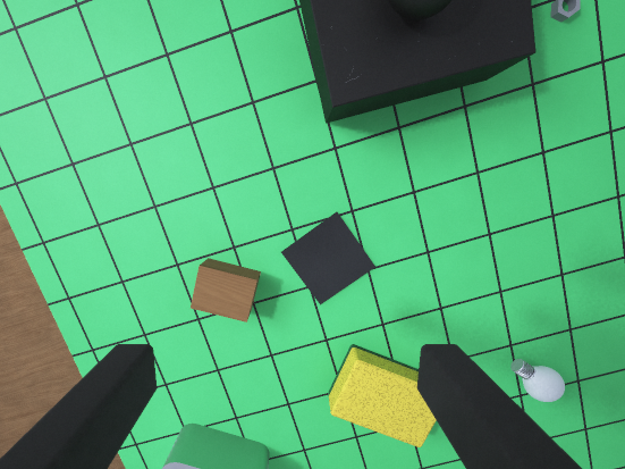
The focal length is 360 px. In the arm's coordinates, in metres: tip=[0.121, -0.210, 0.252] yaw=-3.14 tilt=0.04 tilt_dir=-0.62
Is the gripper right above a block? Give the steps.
Block: at (225, 290)
Spot straight below the gripper: (294, 256)
Error right in the picture ~ -0.057 m
Error up in the picture ~ -0.024 m
Picture right, in the arm's axes = (cos(yaw), sin(yaw)) = (cos(-3.14), sin(-3.14)) = (-1.000, -0.002)
Picture up, in the arm's axes = (-sin(yaw), cos(yaw)) = (0.002, -1.000)
Move = error right * picture right + error up * picture up = -0.057 * (-1.000, -0.002) + (-0.024) * (0.002, -1.000) = (0.057, 0.024) m
Goal = tip + move = (0.121, -0.210) + (0.057, 0.024) = (0.178, -0.186) m
Distance to move = sqrt(0.057**2 + 0.024**2) = 0.062 m
Lined up (within 0.02 m)? 0.062 >= 0.02, so no
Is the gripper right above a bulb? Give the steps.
Bulb: at (539, 380)
Spot straight below the gripper: (294, 256)
Error right in the picture ~ 0.219 m
Error up in the picture ~ -0.106 m
Picture right, in the arm's axes = (cos(yaw), sin(yaw)) = (cos(-3.14), sin(-3.14)) = (-1.000, -0.002)
Picture up, in the arm's axes = (-sin(yaw), cos(yaw)) = (0.002, -1.000)
Move = error right * picture right + error up * picture up = 0.219 * (-1.000, -0.002) + (-0.106) * (0.002, -1.000) = (-0.219, 0.106) m
Goal = tip + move = (0.121, -0.210) + (-0.219, 0.106) = (-0.098, -0.104) m
Distance to move = sqrt((-0.219)**2 + 0.106**2) = 0.243 m
Lined up (within 0.02 m)? 0.243 >= 0.02, so no
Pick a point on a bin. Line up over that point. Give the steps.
Bin: at (216, 463)
Spot straight below the gripper: (294, 256)
Error right in the picture ~ -0.068 m
Error up in the picture ~ -0.184 m
Picture right, in the arm's axes = (cos(yaw), sin(yaw)) = (cos(-3.14), sin(-3.14)) = (-1.000, -0.002)
Picture up, in the arm's axes = (-sin(yaw), cos(yaw)) = (0.002, -1.000)
Move = error right * picture right + error up * picture up = -0.068 * (-1.000, -0.002) + (-0.184) * (0.002, -1.000) = (0.068, 0.184) m
Goal = tip + move = (0.121, -0.210) + (0.068, 0.184) = (0.189, -0.026) m
Distance to move = sqrt(0.068**2 + 0.184**2) = 0.196 m
Already lined up (within 0.02 m)? 0.196 >= 0.02, so no
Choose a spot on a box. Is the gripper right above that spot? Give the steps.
Box: at (410, 51)
Spot straight below the gripper: (294, 256)
Error right in the picture ~ 0.074 m
Error up in the picture ~ 0.145 m
Picture right, in the arm's axes = (cos(yaw), sin(yaw)) = (cos(-3.14), sin(-3.14)) = (-1.000, -0.002)
Picture up, in the arm's axes = (-sin(yaw), cos(yaw)) = (0.002, -1.000)
Move = error right * picture right + error up * picture up = 0.074 * (-1.000, -0.002) + 0.145 * (0.002, -1.000) = (-0.074, -0.145) m
Goal = tip + move = (0.121, -0.210) + (-0.074, -0.145) = (0.047, -0.355) m
Distance to move = sqrt((-0.074)**2 + (-0.145)**2) = 0.163 m
Lined up (within 0.02 m)? 0.163 >= 0.02, so no
